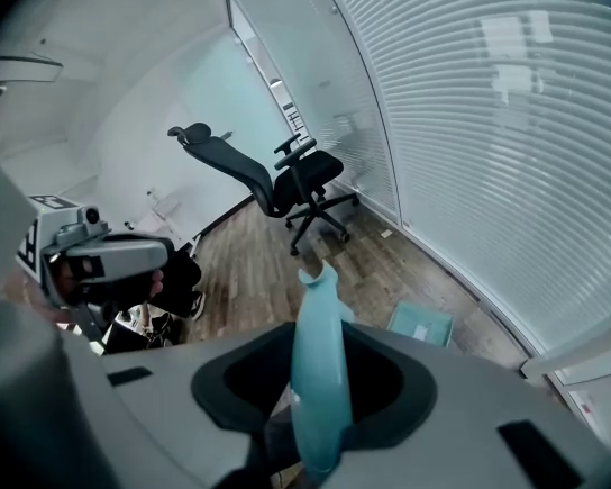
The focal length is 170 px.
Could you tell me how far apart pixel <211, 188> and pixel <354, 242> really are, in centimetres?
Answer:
232.2cm.
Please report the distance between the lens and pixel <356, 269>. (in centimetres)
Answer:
91.7cm.
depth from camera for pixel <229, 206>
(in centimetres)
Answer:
259.8cm.
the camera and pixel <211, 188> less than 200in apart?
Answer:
Yes.
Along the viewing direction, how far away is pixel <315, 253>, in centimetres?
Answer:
117.0cm.
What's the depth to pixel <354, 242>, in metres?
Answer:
1.059m.
